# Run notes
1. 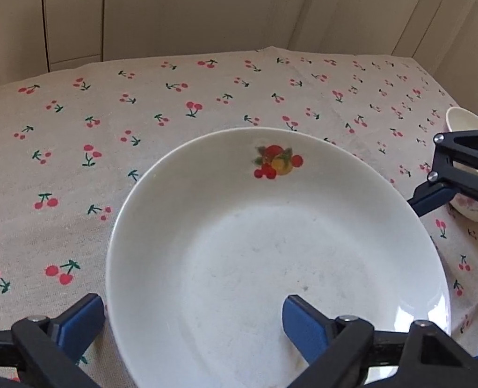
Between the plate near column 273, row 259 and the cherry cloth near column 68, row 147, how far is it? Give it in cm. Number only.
14.4

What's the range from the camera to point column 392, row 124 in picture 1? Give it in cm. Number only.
32.1

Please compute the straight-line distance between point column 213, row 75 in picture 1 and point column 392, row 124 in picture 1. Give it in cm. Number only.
18.1

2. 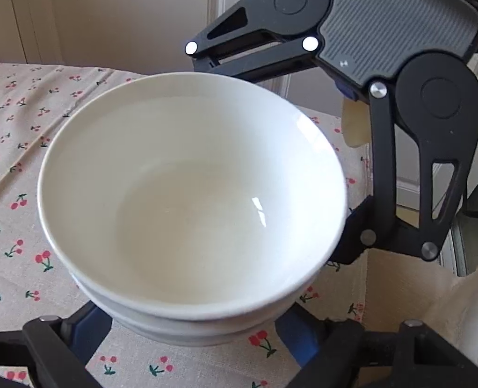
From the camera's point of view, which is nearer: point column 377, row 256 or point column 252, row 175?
point column 252, row 175

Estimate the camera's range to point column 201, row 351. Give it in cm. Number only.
18.5

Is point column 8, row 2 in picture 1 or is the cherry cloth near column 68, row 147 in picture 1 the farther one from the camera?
point column 8, row 2 in picture 1

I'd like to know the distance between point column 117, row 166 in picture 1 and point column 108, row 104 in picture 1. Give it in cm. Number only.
5.9

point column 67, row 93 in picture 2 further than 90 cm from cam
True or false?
False.

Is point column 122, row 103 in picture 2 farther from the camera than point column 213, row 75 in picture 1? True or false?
False.

